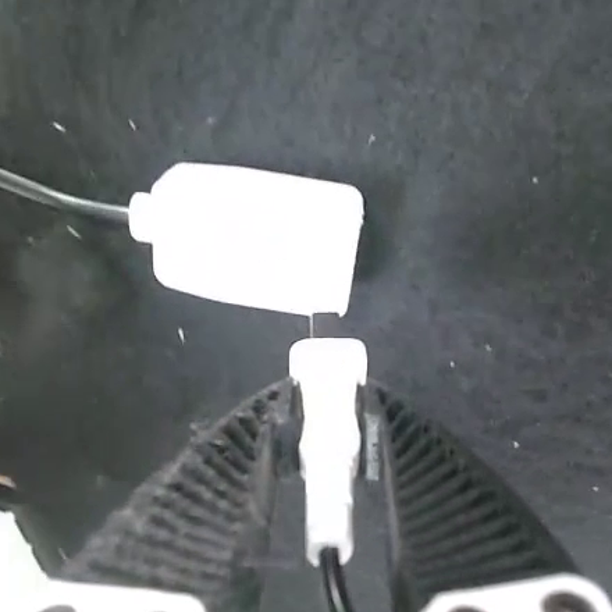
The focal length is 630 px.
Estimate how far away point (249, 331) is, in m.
0.18
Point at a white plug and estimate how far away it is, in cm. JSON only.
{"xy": [327, 367], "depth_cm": 13.1}
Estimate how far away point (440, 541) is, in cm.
8.8
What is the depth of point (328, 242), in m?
0.15
